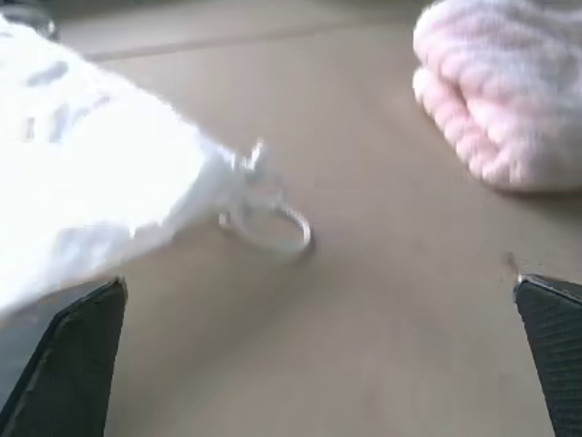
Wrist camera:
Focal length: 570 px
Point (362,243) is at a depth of 22.0 cm.
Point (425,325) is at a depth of 19.4 cm.
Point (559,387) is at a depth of 9.0 cm.
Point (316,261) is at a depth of 20.6 cm.
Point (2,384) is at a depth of 6.2 cm.
